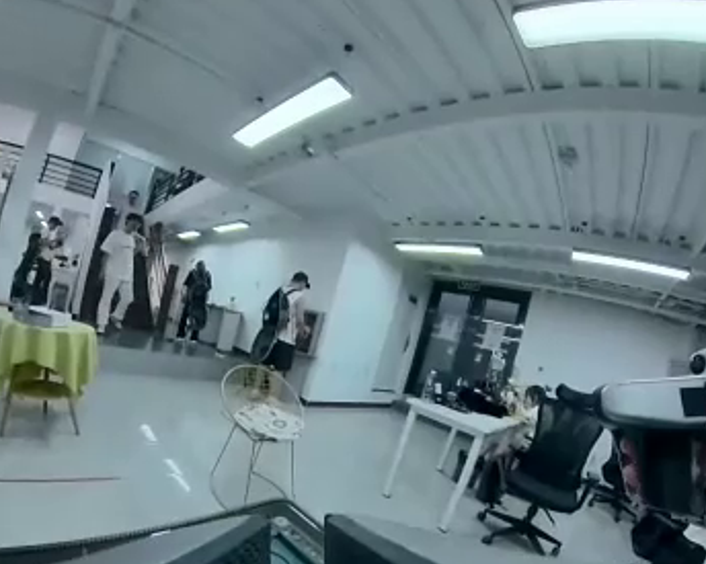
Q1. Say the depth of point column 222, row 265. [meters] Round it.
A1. About 5.6 m.

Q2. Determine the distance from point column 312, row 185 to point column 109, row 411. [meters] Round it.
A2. About 3.4 m.

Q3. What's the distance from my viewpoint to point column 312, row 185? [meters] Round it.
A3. About 4.0 m.

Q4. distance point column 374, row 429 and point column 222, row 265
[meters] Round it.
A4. About 4.1 m.

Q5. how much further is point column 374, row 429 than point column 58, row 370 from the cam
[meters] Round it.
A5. About 2.4 m.

